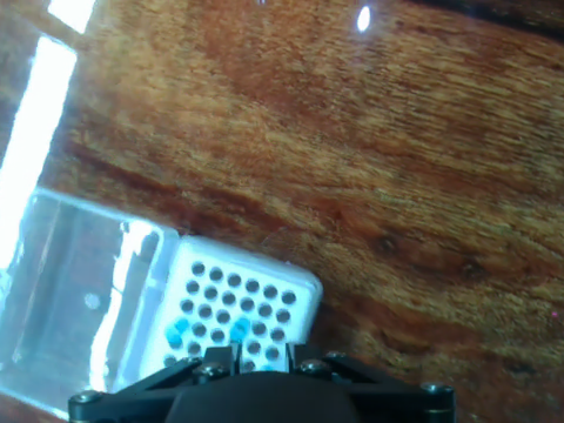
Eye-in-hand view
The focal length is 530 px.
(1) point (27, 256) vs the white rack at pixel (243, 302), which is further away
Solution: point (27, 256)
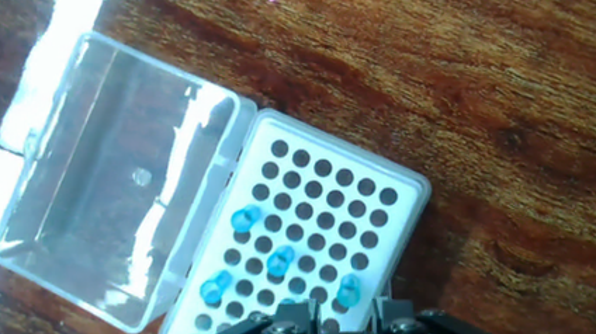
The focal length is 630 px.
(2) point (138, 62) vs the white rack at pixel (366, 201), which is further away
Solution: point (138, 62)
